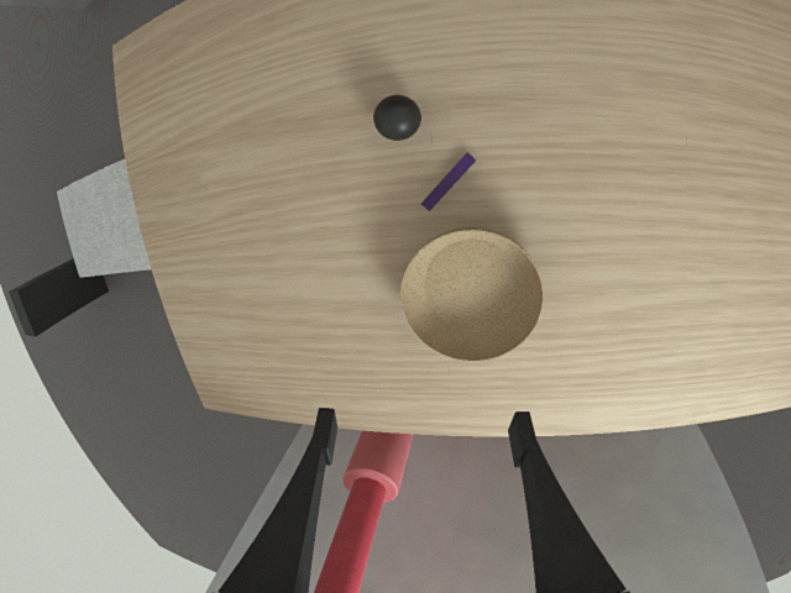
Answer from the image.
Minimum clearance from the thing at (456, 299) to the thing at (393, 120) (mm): 92
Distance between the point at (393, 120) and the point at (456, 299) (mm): 192
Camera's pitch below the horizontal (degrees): 63
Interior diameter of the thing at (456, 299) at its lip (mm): 134
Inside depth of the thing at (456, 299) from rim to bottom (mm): 36
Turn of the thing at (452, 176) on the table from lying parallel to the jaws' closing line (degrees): 52
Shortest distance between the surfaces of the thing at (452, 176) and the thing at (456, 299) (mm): 27
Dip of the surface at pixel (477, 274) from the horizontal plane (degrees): 0
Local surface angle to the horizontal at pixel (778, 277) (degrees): 0
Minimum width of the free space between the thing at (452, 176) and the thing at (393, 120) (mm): 48
